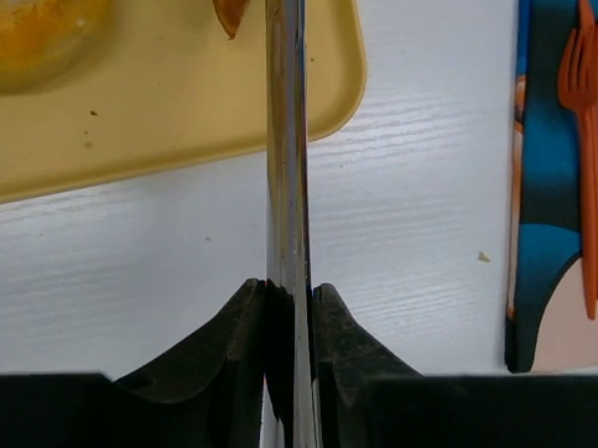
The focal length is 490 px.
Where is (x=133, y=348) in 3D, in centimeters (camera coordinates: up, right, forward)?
(-6.0, -7.9, 23.2)

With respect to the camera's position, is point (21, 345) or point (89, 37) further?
point (21, 345)

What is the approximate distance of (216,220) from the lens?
23.6cm

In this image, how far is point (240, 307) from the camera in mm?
115

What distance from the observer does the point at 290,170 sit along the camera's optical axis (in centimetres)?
14.0

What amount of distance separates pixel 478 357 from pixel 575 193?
0.114 meters

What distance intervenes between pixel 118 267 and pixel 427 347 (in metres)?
0.172

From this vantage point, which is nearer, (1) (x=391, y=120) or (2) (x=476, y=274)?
(1) (x=391, y=120)

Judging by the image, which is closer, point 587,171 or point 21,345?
point 21,345

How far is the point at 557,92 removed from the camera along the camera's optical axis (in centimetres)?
27.5

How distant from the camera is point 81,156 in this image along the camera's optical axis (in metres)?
0.215

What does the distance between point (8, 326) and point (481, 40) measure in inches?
10.86

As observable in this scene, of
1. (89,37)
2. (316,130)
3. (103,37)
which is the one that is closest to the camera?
(89,37)

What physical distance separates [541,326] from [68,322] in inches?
10.30

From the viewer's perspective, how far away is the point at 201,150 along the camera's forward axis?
22.9 centimetres

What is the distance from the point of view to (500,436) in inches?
1.20

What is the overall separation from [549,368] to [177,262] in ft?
0.760

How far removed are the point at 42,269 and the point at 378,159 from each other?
0.557 feet

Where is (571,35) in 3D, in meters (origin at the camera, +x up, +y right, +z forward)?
(0.108, 0.156, 0.272)

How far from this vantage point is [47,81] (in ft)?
0.685

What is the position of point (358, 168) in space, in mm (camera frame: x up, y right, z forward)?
(29, 31, 252)

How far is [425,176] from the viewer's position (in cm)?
26.2

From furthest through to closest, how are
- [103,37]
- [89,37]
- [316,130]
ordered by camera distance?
[316,130] > [103,37] > [89,37]
